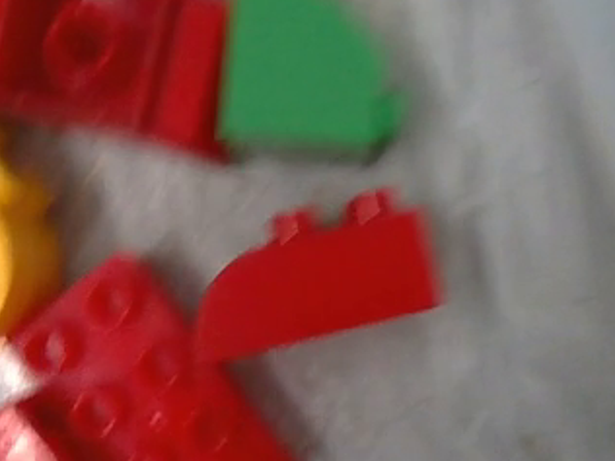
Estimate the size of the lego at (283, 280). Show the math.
True size ≈ 4.4 cm
Opposite edges: (202, 301), (429, 243)
Size in pixels = √((429 - 202)² + (301 - 243)²) = 234 px
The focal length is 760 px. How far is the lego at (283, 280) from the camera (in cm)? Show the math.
Depth = focal length × true size / size in pixels = 760 × 4.4 / 234 = 14.3 cm
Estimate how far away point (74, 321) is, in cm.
15.3
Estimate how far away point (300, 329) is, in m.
0.143
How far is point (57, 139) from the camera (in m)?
0.171
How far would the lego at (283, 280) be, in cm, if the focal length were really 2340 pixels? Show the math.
Depth = focal length × true size / size in pixels = 2340 × 4.4 / 234 = 44.0 cm
